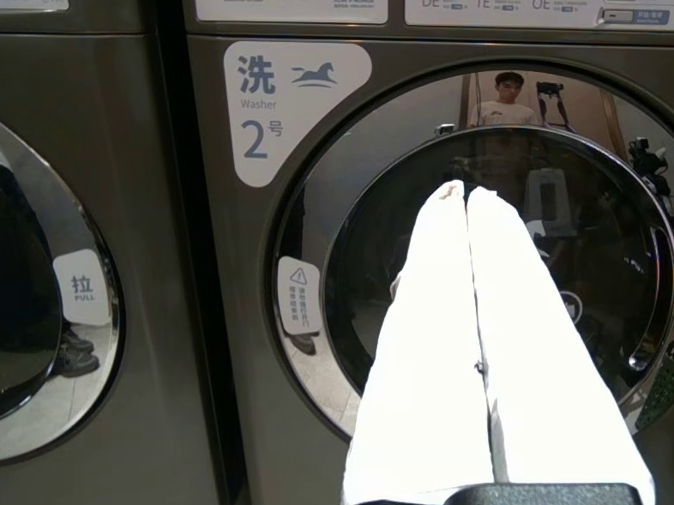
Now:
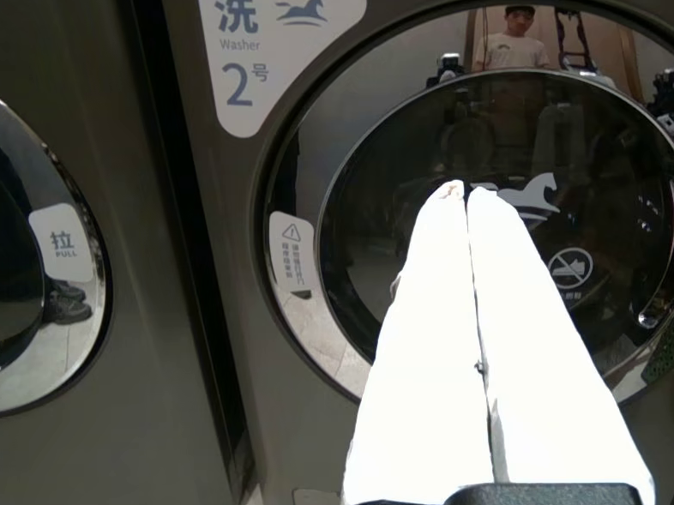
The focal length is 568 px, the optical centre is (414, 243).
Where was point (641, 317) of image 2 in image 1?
[632, 360]
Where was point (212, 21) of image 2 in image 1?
[234, 84]
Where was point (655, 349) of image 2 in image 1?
[647, 397]
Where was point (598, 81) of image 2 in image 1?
[581, 138]
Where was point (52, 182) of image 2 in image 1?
[79, 231]
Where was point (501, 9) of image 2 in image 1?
[492, 76]
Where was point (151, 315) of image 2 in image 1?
[159, 360]
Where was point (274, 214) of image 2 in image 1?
[283, 259]
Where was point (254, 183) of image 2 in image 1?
[266, 227]
